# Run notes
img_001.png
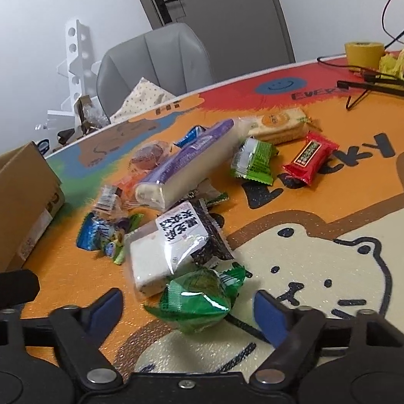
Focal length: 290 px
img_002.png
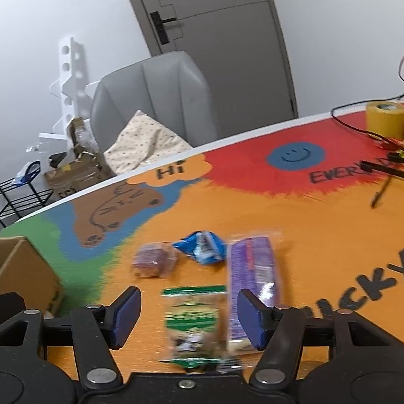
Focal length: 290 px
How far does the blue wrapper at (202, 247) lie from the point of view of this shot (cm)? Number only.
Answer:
30.1
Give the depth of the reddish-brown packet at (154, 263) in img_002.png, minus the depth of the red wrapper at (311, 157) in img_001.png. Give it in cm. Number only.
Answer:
7.4
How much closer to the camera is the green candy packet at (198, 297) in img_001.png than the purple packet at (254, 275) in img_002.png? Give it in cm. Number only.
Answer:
9.7
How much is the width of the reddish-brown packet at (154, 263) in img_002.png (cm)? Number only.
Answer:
5.2
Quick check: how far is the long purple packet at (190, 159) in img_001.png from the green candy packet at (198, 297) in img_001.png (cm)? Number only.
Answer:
12.9
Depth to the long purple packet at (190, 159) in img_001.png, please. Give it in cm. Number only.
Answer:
23.6
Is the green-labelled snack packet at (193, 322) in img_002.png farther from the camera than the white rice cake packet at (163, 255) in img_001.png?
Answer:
Yep.
